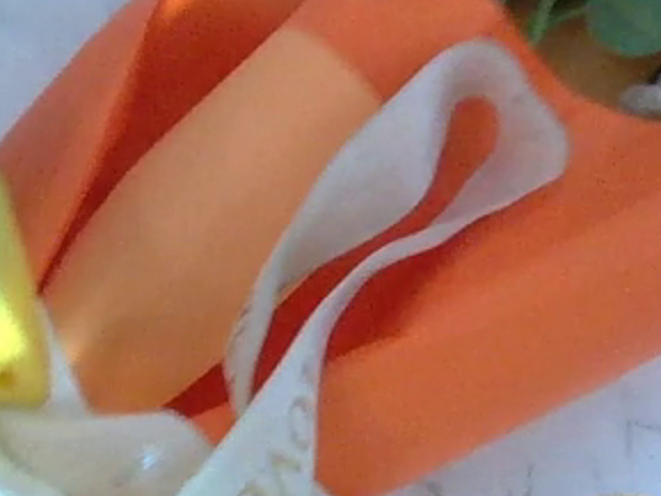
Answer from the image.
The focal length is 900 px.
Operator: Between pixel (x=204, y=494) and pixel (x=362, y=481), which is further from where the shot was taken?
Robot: Pixel (x=362, y=481)
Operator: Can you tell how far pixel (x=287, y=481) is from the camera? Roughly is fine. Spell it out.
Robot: Seventeen centimetres
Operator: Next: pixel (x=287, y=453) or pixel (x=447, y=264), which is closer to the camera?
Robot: Pixel (x=287, y=453)
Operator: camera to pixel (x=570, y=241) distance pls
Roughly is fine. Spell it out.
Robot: Twenty centimetres
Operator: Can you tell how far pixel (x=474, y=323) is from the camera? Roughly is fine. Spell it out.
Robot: Nineteen centimetres
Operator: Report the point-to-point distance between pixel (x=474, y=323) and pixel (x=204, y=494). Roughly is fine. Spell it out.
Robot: Seven centimetres
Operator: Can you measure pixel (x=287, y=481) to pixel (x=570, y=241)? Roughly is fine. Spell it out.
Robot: Eight centimetres
